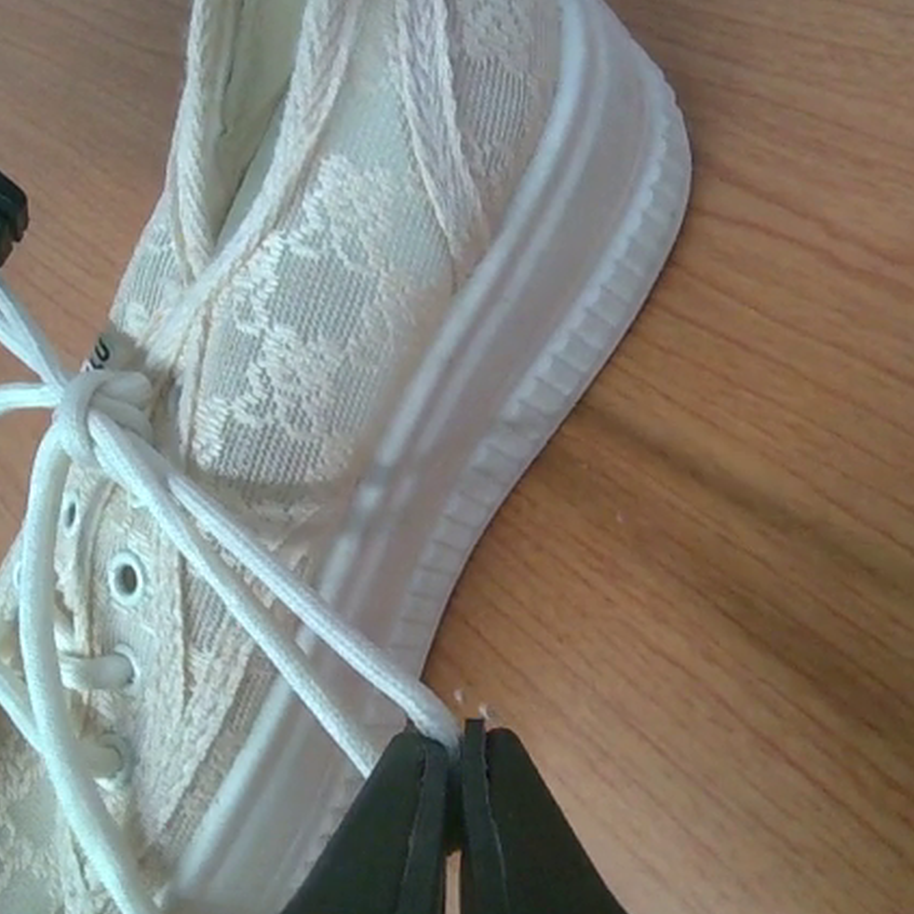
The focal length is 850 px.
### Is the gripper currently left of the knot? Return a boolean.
False

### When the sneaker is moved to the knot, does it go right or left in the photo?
Left

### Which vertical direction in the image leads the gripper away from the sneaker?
Down

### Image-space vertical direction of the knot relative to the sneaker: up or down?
Down

